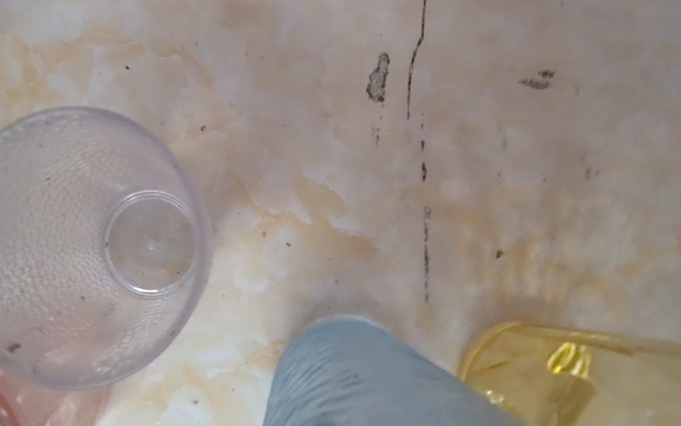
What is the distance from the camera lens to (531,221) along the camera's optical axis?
0.218 m

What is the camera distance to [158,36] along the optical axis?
19.0 cm

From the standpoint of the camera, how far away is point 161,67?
190mm

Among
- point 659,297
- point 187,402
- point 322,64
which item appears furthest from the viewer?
point 659,297

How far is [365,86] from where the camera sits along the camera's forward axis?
207 millimetres

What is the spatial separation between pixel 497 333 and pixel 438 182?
0.073 m

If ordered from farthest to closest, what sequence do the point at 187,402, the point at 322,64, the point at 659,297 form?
the point at 659,297 → the point at 322,64 → the point at 187,402

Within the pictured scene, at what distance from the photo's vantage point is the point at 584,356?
21.7 cm

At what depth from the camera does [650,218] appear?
22.9cm

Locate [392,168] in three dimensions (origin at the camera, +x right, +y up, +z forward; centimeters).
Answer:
(2.3, 2.0, 20.7)

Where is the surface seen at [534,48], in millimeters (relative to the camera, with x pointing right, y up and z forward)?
(91, 74, 225)

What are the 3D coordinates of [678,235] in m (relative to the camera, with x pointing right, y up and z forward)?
(0.161, -0.012, 0.231)

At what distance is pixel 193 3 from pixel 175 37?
1.8 centimetres

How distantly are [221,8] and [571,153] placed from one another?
0.183m

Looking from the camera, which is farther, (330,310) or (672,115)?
(672,115)

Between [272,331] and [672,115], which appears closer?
[272,331]

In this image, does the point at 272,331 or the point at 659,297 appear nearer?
the point at 272,331

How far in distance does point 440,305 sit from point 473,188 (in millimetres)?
55

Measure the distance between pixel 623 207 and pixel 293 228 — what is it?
161mm

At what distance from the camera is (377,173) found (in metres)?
0.205

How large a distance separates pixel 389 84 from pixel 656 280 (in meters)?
0.157

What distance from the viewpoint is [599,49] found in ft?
0.758

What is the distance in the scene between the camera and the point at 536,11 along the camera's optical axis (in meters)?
0.227
